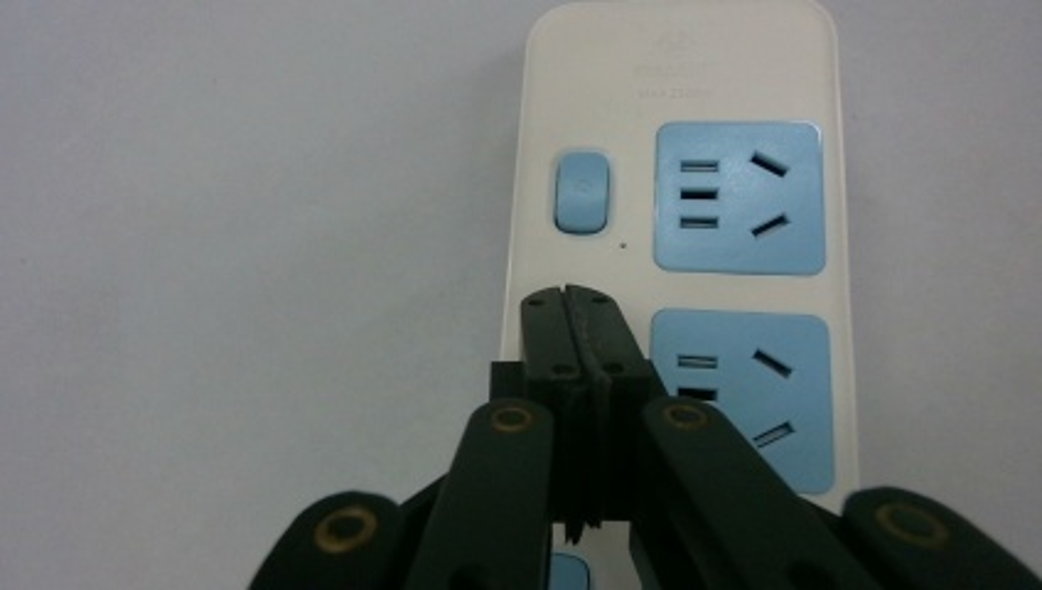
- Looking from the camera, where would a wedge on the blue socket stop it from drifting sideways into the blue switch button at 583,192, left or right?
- left
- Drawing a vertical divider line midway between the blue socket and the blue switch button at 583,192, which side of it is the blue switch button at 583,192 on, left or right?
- left
